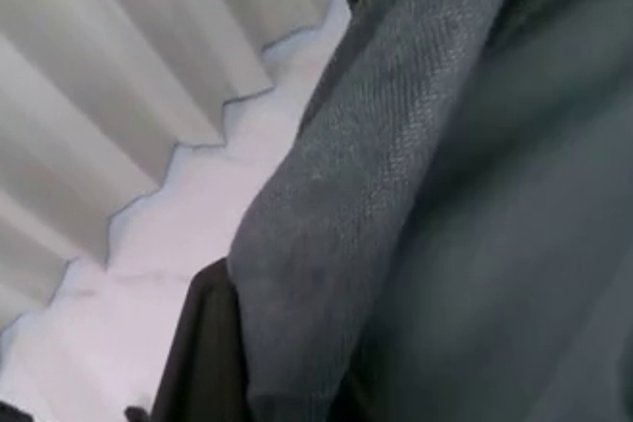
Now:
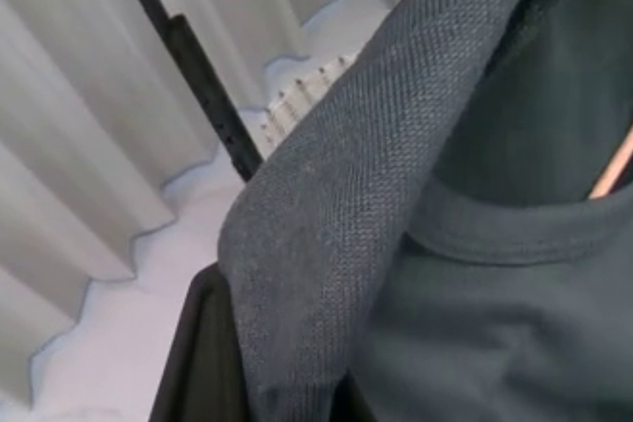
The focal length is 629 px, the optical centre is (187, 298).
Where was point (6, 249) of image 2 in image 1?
[96, 102]
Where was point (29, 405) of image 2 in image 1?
[104, 263]
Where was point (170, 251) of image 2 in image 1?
[263, 118]
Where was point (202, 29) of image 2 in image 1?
out of view
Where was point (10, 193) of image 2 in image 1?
[105, 42]
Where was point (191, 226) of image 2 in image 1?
[288, 97]
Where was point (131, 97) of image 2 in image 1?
out of view
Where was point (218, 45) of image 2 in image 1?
out of view
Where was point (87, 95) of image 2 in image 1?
out of view
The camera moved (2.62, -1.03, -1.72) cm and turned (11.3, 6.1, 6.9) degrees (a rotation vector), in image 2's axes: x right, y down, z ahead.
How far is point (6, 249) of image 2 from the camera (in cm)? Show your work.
Same point in image 1: (96, 102)
Lens distortion: small
Without the rotation = (96, 102) rotated by (-11.3, -6.1, -6.9) degrees = (16, 245)
Shift in x = 16 − 6 = 10 px
Pixels from centre = 16 − 187 = -171 px
Depth = (focal length × move right − pixels from centre × move ahead) ÷ shift = (629 × 2.62 − (-171) × (-1.72)) ÷ 10 = (1647.98 − 294.12) ÷ 10 = 1353.86 ÷ 10 = 135.4 cm
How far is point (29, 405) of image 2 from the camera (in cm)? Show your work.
Same point in image 1: (104, 263)
Lens distortion: small
Without the rotation = (104, 263) rotated by (-11.3, -6.1, -6.9) degrees = (37, 403)
Shift in x = 37 − 29 = 8 px, too small to triangulate
Estimated depth ≈ 153.0 cm
